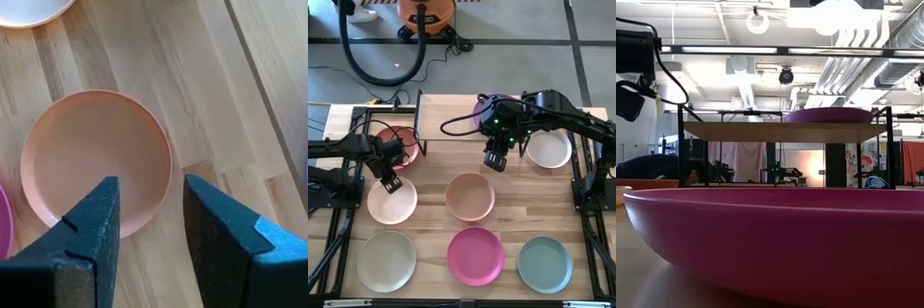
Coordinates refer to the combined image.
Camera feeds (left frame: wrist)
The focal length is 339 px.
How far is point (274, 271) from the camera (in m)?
0.05
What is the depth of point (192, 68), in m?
0.44
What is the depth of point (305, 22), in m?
0.29
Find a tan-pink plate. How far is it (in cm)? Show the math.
Location: (93, 157)
Endpoints: (23, 149), (172, 173)
Size in the image = √((172 - 23)² + (173 - 149)²) = 151 px
Real size ≈ 18.9 cm
Distance = focal length · real size / size in the image = 339 · 18.9 / 151 = 42.4 cm
